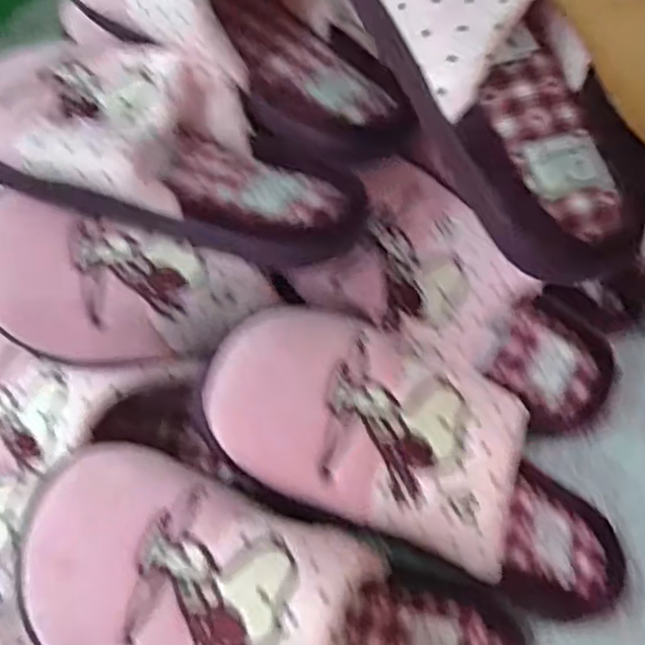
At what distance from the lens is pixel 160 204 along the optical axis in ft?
1.112

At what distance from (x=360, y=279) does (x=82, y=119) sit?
163mm

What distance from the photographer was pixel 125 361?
1.297 ft

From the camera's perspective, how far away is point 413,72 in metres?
0.295

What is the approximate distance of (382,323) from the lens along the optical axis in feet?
1.292

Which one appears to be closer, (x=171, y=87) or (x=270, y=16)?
(x=171, y=87)

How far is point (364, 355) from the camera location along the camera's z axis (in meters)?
0.354

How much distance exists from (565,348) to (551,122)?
19.4cm

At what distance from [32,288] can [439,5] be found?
0.239m

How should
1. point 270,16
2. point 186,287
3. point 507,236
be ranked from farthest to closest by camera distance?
point 270,16, point 186,287, point 507,236

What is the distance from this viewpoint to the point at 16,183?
1.203ft

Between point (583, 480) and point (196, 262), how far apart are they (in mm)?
268

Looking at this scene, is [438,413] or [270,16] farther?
[270,16]

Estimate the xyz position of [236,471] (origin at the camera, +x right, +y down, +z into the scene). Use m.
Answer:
(-0.039, 0.068, 0.341)

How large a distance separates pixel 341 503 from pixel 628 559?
0.627 feet

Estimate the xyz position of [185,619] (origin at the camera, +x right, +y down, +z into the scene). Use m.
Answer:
(-0.055, 0.119, 0.303)

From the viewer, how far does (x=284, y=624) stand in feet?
0.963

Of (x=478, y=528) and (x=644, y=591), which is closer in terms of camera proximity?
(x=478, y=528)

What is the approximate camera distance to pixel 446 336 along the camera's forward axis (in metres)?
0.387

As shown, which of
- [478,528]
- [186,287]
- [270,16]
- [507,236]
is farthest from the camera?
[270,16]

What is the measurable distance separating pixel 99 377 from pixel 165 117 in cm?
13.6

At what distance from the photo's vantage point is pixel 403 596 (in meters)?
0.370

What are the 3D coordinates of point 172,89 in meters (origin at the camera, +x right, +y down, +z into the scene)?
(-0.078, -0.122, 0.381)
